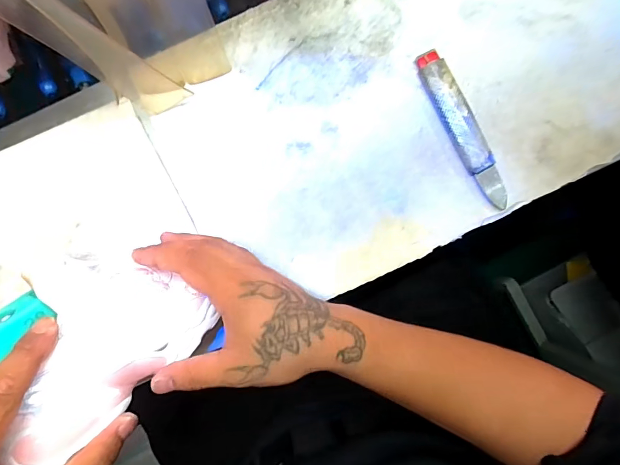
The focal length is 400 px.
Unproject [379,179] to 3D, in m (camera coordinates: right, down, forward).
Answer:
(0.067, -0.052, 0.388)

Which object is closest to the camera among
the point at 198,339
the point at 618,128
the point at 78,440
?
the point at 78,440

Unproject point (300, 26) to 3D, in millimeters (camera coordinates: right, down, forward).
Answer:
(-10, -207, 400)

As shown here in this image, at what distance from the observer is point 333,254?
1.275 ft

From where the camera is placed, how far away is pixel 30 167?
399mm

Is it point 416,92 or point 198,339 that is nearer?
point 198,339

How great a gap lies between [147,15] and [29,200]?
0.709 ft

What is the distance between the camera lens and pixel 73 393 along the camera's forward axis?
256mm

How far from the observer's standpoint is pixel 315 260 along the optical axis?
0.39 metres

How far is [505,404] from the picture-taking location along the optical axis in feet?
0.97

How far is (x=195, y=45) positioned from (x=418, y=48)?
0.731 feet

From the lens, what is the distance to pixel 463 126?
1.237 feet

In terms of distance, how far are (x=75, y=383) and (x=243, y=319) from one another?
0.11 metres

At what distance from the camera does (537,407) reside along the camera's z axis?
0.30 meters

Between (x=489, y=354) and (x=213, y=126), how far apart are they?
1.061 ft

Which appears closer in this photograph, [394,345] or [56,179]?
[394,345]

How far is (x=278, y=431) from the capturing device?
1.449ft

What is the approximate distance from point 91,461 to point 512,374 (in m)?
0.30

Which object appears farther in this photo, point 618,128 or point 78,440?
point 618,128

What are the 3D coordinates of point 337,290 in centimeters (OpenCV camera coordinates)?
(2.7, 5.6, 38.6)

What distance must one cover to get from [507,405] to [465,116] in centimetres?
25.2

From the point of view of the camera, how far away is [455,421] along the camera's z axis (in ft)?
1.03

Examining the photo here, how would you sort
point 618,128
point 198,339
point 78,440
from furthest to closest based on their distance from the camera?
point 618,128 → point 198,339 → point 78,440
